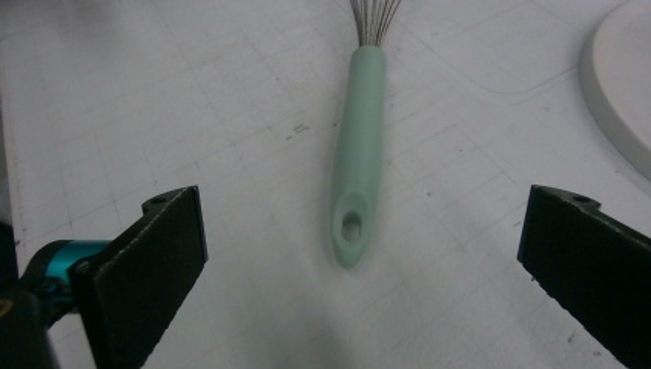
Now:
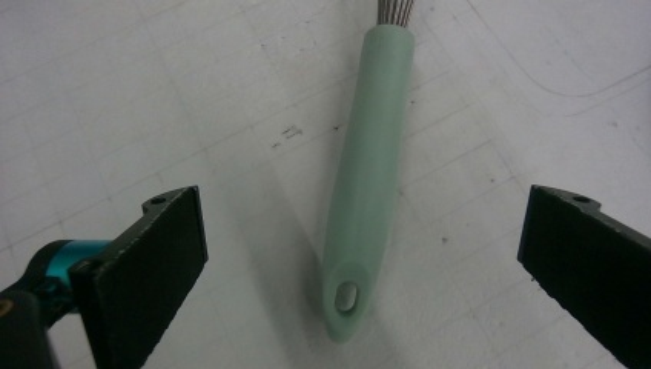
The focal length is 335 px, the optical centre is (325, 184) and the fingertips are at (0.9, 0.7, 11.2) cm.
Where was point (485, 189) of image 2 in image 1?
[457, 156]
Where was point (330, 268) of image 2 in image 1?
[337, 198]
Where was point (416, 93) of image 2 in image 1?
[393, 98]
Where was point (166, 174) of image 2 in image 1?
[202, 163]
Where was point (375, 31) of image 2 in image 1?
[357, 51]
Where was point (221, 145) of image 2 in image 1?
[246, 140]
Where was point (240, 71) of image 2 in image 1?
[261, 94]
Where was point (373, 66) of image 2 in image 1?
[358, 71]
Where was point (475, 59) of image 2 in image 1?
[434, 75]
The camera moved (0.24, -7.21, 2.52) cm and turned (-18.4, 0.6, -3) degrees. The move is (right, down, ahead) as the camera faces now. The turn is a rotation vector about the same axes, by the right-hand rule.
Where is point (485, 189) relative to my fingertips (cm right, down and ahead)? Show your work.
In image 1: (457, 156)
Lens distortion: small
Corrected for the turn = (457, 156) rotated by (18.4, -0.6, 3) degrees = (468, 49)
Shift in y = 49 - 189 = -140 px
Pixels from centre = 49 - 184 = -135 px
Depth = (focal length × move down - pixels from centre × move ahead) / shift = (335 × (-7.21) - (-135) × 2.52) / (-140) = (-2415.35 - (-340.2)) / (-140) = -2075.15 / (-140) = 14.8 cm
Right of the camera = (x - centre x) × depth / focal length = (485 - 325) × 14.8 / 335 = 7.1 cm
Down from the camera = (y - centre y) × depth / focal length = (189 - 184) × 14.8 / 335 = 0.2 cm
Offset = (right, down, depth) - fingertips = (7.1, 0.2, 14.8) - (0.9, 0.7, 11.2) = (6.2, -0.5, 3.6) cm
Between the fingers? no
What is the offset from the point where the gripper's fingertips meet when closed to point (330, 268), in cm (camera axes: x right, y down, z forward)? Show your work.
In image 1: (337, 198)
Lens distortion: small
Corrected for the turn = (337, 198) rotated by (18.4, -0.6, 3) degrees = (336, 89)
Shift in y = 89 - 268 = -179 px
Pixels from centre = 89 - 184 = -95 px
Depth = (focal length × move down - pixels from centre × move ahead) / shift = (335 × (-7.21) - (-95) × 2.52) / (-179) = (-2415.35 - (-239.4)) / (-179) = -2175.95 / (-179) = 12.2 cm
Right of the camera = (x - centre x) × depth / focal length = (330 - 325) × 12.2 / 335 = 0.2 cm
Down from the camera = (y - centre y) × depth / focal length = (268 - 184) × 12.2 / 335 = 3.1 cm
Offset = (right, down, depth) - fingertips = (0.2, 3.1, 12.2) - (0.9, 0.7, 11.2) = (-0.7, 2.4, 1.0) cm
Between the fingers? no
